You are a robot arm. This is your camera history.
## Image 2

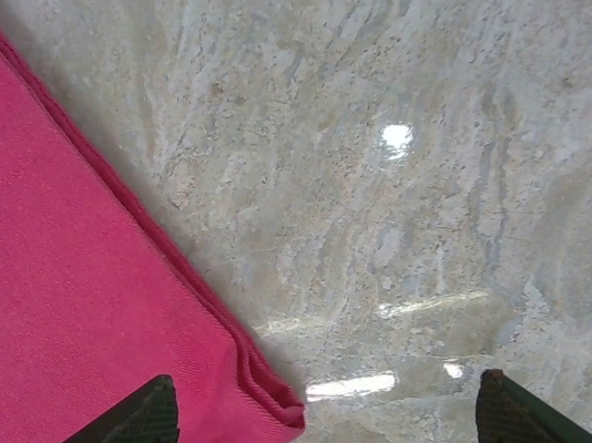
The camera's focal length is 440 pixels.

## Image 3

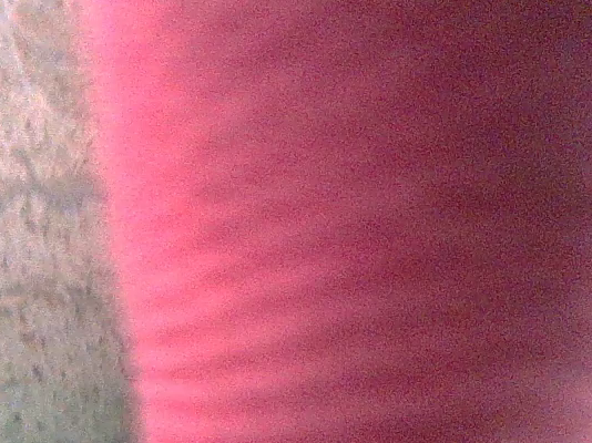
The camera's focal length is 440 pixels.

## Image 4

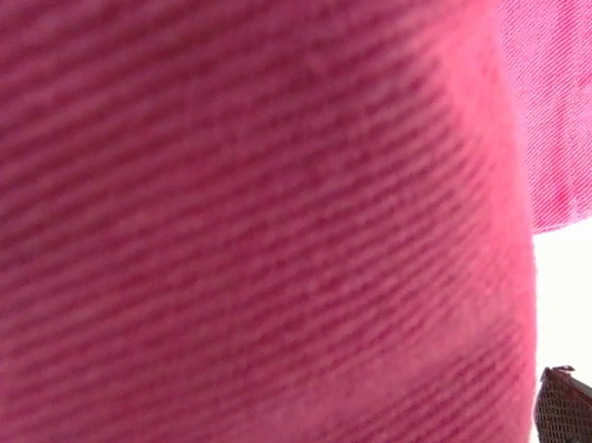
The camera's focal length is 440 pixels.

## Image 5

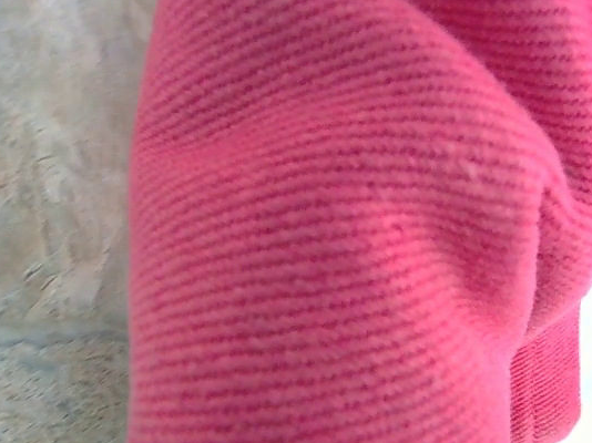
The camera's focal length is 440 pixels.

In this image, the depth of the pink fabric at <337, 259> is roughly 59 mm.
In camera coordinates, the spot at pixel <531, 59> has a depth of 66 mm.
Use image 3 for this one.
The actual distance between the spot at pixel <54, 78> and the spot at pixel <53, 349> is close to 35 mm.
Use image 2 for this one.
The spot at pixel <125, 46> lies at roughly 235 mm from the camera.
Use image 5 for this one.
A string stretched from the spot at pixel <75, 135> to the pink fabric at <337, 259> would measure 64 mm.
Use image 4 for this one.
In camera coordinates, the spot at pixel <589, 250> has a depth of 273 mm.
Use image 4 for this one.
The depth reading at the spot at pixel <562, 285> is 258 mm.
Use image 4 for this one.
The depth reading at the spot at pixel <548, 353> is 267 mm.
